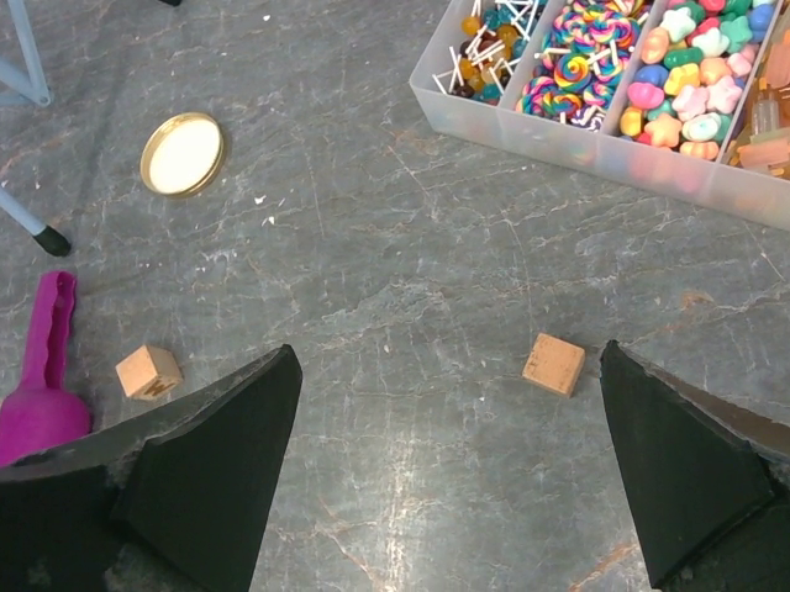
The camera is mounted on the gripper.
**Question:** Ignore everything else; how wide is the small wooden cube at (556, 357)?
**Answer:** 1.2 inches

**Question:** Find the depth of the magenta plastic scoop.
**Answer:** 15.6 inches

